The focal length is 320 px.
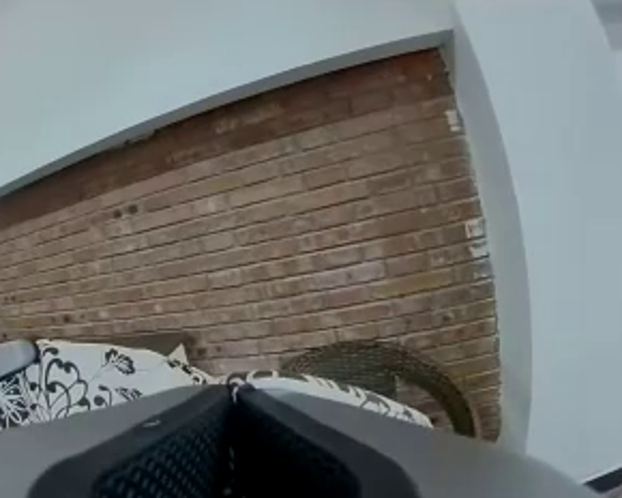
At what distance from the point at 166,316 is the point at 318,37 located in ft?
3.240

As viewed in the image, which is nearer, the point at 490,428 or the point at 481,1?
the point at 481,1

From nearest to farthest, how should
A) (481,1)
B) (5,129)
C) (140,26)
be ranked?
(481,1) → (140,26) → (5,129)

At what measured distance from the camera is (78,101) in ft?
2.668

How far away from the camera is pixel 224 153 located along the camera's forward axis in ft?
3.112

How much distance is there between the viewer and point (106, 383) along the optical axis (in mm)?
276

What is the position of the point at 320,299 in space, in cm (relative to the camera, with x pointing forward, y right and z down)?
(98.6, 3.1, 15.2)

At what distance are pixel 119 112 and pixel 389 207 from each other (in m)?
0.856

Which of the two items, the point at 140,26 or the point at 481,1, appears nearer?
the point at 481,1

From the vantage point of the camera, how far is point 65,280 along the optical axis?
3.465 feet

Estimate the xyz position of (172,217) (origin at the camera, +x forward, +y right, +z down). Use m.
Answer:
(0.989, -0.450, -0.100)

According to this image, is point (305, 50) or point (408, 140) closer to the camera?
point (305, 50)

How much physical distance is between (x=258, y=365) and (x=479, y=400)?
0.726 meters

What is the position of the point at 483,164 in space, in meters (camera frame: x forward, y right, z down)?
(0.840, 0.471, -0.219)

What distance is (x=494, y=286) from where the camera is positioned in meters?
0.943

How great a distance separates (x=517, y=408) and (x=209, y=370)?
38.26 inches

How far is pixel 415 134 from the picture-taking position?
0.904 m

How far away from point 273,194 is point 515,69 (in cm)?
72.0

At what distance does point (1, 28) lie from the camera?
78.7 centimetres

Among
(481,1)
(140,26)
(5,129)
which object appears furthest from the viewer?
(5,129)

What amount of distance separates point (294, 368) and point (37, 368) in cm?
72.9

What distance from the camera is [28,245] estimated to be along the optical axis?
3.461 feet

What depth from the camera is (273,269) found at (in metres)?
0.985
